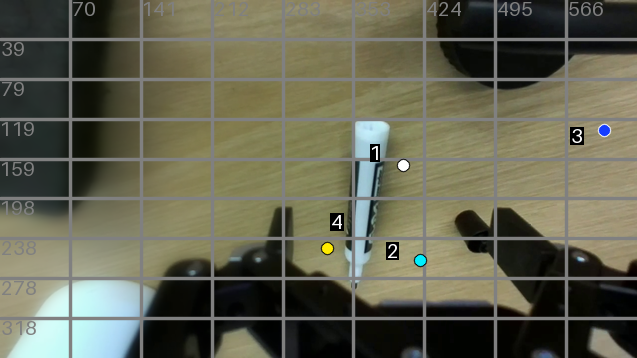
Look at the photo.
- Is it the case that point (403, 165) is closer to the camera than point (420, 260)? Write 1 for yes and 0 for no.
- 1
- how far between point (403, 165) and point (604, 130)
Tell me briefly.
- In the real scene, point (403, 165) and point (604, 130) are separated by 12.4 cm, point to point.
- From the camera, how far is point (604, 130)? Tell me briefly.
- The z-distance from the camera to point (604, 130) is 22.1 cm.
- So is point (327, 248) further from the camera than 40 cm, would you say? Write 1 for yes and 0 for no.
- 0
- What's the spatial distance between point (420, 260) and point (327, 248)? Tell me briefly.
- distance from point (420, 260) to point (327, 248) is roughly 6.9 cm
